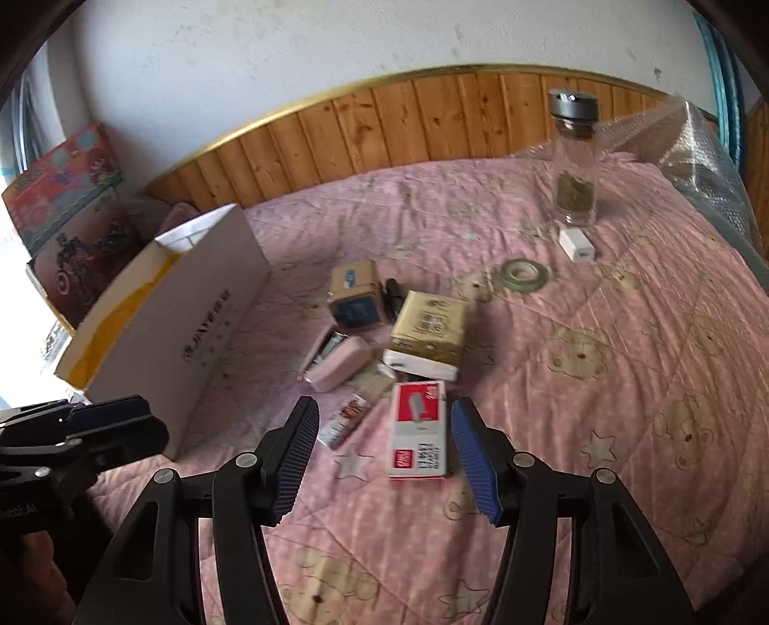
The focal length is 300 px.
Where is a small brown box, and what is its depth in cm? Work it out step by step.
Pixel: (356, 305)
Edges: (327, 302), (381, 291)
Apparent size = sqrt((381 - 327)**2 + (302 - 291)**2) = 55 px
Physical size ~ 4.9 cm
Depth = focal length * physical size / apparent size = 300 * 4.9 / 55 = 26.7 cm
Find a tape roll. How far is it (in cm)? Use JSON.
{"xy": [519, 274], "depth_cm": 28.6}
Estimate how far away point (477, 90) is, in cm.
44.9
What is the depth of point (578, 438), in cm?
16.2
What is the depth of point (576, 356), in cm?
20.6
